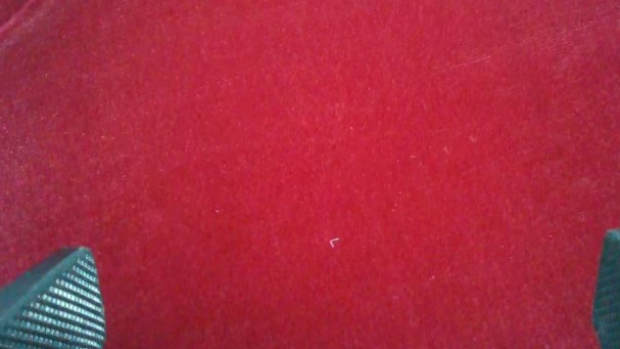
Query: How far do I need to slide sideways to line up with the red cloth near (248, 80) in mm? Number only. Count left as positive.
Result: +48
Query: Along the approach direction, how far is the red cloth past the fingertips in mm? Number only.
Result: 251
